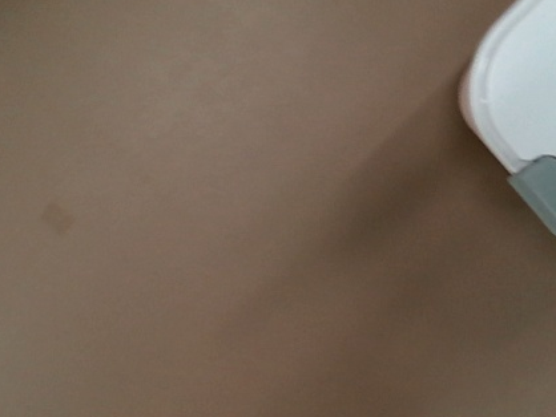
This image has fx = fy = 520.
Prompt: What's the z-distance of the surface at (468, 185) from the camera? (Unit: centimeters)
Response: It's roughly 50.3 centimeters from the lens.

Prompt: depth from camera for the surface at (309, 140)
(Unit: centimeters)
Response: 49.7 centimeters.

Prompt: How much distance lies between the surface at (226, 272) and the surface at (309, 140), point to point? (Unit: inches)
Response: About 6.2 inches.

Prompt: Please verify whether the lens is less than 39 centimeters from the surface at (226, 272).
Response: no

